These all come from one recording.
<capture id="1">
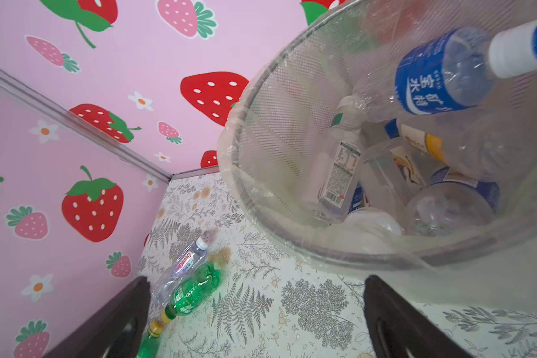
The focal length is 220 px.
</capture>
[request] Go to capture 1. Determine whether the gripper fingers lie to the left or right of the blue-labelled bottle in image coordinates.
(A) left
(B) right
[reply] A
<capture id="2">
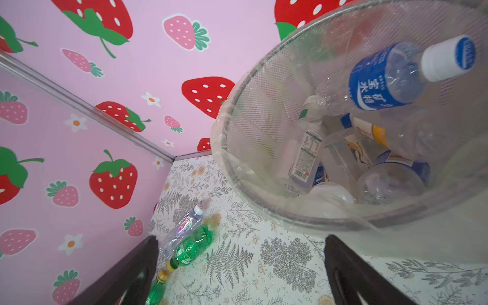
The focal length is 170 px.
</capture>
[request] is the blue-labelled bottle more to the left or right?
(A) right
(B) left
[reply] A
